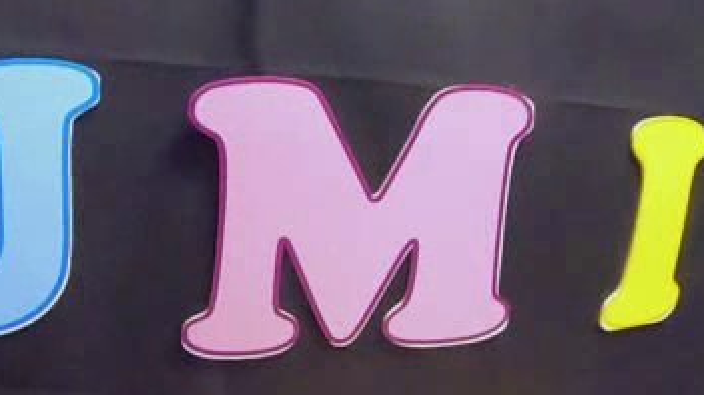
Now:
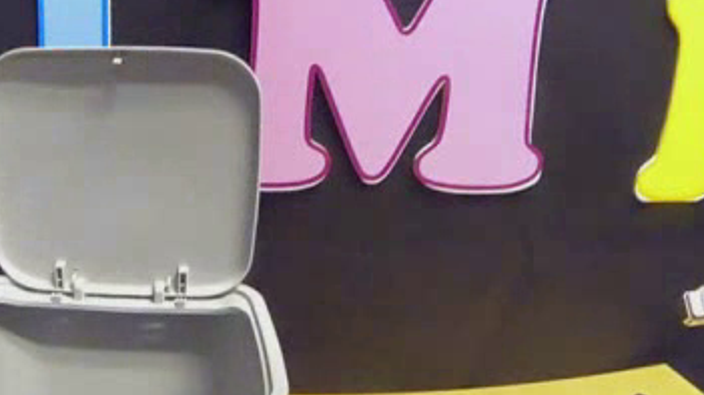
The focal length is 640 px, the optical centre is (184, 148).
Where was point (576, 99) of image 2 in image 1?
[540, 239]
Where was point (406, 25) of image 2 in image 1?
[375, 191]
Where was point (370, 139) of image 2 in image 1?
[338, 304]
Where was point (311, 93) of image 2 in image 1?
[280, 264]
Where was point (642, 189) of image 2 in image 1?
[607, 320]
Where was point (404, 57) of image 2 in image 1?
[373, 223]
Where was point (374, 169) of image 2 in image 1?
[342, 333]
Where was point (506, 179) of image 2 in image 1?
[474, 330]
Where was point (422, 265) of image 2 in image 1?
out of view
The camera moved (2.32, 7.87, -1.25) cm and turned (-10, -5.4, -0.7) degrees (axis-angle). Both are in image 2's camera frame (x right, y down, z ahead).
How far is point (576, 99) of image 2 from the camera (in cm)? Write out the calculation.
In image 1: (540, 239)
Lens distortion: too large to triangulate
Estimated depth ≈ 61.5 cm
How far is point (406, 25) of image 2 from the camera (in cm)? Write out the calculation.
In image 1: (375, 191)
Lens distortion: too large to triangulate
Estimated depth ≈ 60.0 cm
